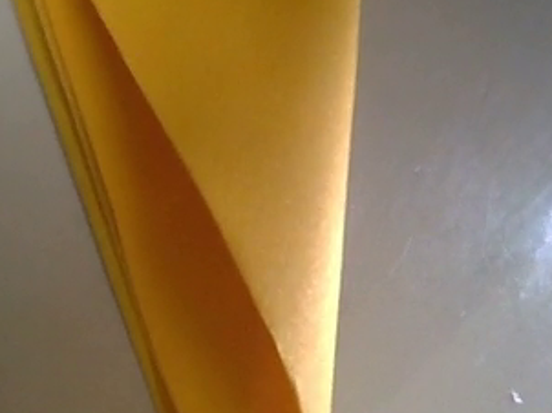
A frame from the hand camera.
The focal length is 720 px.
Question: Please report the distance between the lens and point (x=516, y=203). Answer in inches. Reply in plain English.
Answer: The estimated depth of point (x=516, y=203) from the camera is 4.6 inches.

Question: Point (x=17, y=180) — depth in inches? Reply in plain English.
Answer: The depth of point (x=17, y=180) is 2.7 inches.

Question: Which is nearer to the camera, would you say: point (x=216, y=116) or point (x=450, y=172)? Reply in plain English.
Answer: The nearer to the camera, of point (x=216, y=116) and point (x=450, y=172), is point (x=216, y=116).

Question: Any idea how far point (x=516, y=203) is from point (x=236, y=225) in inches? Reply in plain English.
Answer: The straight-line distance between point (x=516, y=203) and point (x=236, y=225) is 2.2 inches.

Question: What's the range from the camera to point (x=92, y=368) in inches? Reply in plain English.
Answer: The image puts point (x=92, y=368) at a depth of 3.1 inches.

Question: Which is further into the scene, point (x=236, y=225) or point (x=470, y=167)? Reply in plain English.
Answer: For point (x=236, y=225) versus point (x=470, y=167), the deeper object is point (x=470, y=167).

